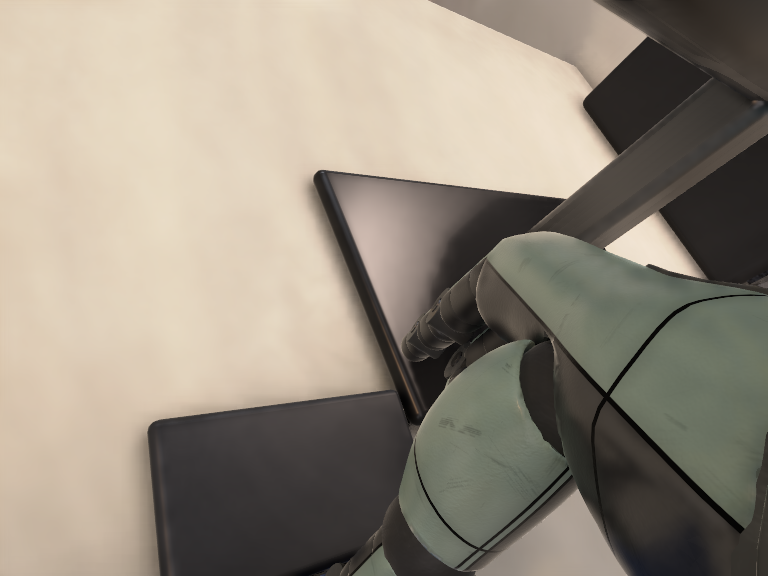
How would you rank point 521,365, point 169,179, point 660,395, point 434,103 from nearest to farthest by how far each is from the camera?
point 660,395 < point 521,365 < point 169,179 < point 434,103

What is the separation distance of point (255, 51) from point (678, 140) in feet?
1.11

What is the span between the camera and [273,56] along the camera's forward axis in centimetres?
43.3

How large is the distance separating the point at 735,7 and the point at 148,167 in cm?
30.0

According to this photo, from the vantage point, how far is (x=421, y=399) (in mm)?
293

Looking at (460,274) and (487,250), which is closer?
(460,274)

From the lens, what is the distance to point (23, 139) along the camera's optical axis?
26.3 cm

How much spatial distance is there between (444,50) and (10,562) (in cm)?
67.5

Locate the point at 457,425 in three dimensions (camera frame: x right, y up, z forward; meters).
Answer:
(0.014, -0.026, 0.091)

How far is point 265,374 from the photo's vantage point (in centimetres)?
26.5

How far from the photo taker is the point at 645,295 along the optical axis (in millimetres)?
74

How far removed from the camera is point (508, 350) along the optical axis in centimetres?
9.2

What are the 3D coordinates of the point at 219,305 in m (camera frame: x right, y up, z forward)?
(-0.092, -0.010, 0.272)

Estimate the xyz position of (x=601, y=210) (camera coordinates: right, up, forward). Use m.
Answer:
(0.157, 0.056, 0.352)

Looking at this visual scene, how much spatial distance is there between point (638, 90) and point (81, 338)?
84.8cm

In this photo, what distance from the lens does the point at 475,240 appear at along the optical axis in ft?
1.37

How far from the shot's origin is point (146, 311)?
9.78 inches

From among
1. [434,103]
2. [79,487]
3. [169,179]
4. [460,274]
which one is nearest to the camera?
[79,487]

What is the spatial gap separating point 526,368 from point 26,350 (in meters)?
0.22

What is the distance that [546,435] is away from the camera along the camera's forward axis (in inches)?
3.30

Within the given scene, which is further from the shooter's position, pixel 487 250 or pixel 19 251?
pixel 487 250

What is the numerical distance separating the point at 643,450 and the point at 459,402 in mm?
37

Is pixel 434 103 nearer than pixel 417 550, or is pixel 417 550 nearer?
pixel 417 550
